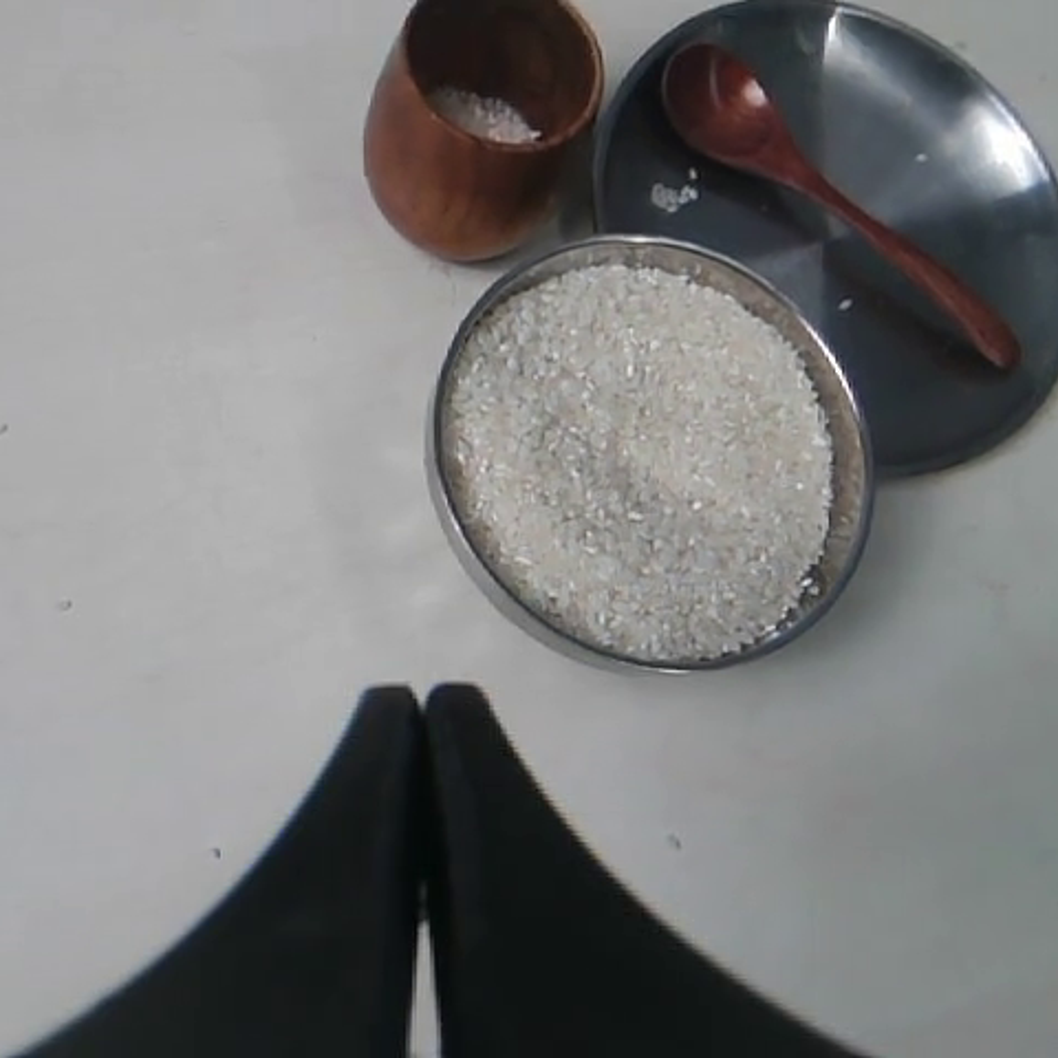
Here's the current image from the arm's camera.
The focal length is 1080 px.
Width-wise, the rice at pixel (635, 435) comes in at 12.3 cm.
The width across the bowl at pixel (640, 252) works out to 13.9 cm.
The 3D distance between the plate at pixel (900, 122) and the spoon at pixel (717, 104) comes to 8.5 cm.
Measured in 3D, the distance from the rice at pixel (635, 435) to the bowl at pixel (640, 252) is 6.0 cm.
